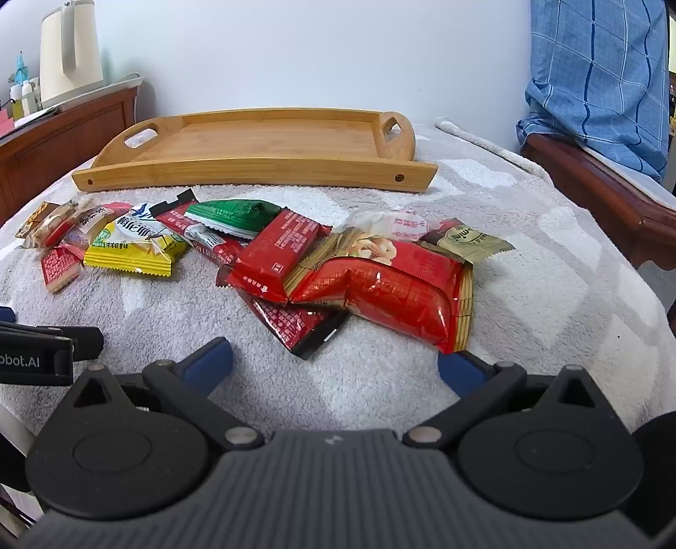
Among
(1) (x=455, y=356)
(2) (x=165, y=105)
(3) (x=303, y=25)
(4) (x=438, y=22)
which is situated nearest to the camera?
(1) (x=455, y=356)

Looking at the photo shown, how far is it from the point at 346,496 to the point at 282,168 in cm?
24.7

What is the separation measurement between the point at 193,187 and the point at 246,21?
0.568 m

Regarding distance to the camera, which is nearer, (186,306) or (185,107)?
(186,306)

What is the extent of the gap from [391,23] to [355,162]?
0.530 metres

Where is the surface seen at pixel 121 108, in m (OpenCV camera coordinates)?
(-0.507, -0.383, 0.544)

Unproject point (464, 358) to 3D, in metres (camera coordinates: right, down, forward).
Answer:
(0.049, 0.034, 0.109)

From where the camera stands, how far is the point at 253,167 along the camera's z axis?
25.1 centimetres

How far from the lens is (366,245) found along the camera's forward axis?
156 mm

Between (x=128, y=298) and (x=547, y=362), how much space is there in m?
0.254

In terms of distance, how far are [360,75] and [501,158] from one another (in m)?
0.373

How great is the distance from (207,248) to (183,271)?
26mm

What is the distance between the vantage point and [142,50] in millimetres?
562

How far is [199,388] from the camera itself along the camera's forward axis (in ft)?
0.323

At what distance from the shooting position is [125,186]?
26.2 cm

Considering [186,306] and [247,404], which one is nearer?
[247,404]

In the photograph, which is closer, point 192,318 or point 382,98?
point 192,318

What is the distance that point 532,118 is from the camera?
1.751 ft

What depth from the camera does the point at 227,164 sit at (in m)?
0.249

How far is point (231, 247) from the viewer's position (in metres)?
0.173

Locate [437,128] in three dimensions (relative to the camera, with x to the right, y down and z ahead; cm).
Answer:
(21.1, -29.4, 58.3)

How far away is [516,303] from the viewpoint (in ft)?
0.572

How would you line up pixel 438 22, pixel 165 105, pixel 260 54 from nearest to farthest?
pixel 438 22 → pixel 260 54 → pixel 165 105
